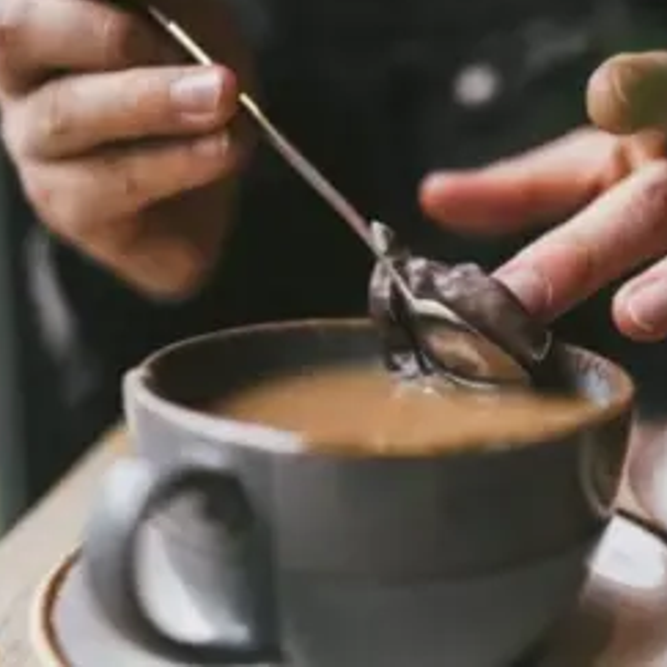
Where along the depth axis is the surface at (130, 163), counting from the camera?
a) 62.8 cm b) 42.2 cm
a
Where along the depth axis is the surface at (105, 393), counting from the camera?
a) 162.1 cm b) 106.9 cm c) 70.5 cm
c
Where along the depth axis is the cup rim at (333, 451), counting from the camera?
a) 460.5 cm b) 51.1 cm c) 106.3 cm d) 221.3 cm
b
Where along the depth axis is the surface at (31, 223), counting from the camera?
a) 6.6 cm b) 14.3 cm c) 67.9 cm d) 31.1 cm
c
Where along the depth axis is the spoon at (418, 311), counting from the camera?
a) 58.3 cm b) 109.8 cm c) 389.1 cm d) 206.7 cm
a
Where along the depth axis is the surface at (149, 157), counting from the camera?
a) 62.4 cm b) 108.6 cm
a
